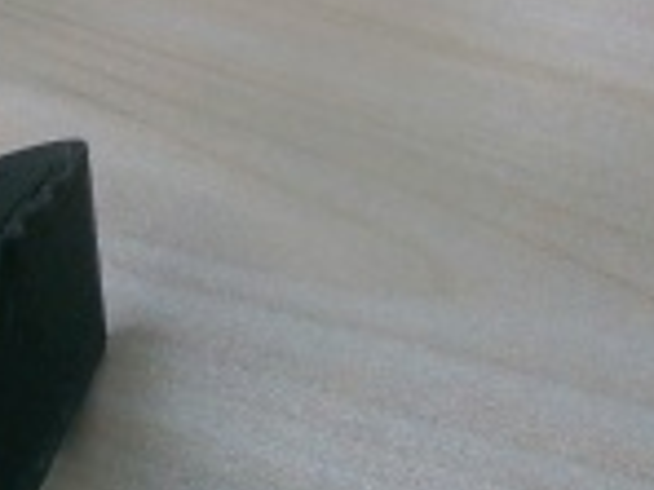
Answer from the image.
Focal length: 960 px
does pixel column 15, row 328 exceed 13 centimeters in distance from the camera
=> No
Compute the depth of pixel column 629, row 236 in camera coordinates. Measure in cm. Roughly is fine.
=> 11 centimeters
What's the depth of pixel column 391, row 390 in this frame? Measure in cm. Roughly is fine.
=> 10 centimeters
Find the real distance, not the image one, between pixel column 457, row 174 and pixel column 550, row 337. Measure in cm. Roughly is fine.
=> 2 centimeters
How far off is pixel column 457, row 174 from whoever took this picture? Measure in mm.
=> 116 millimeters
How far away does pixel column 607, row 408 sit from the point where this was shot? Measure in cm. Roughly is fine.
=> 10 centimeters
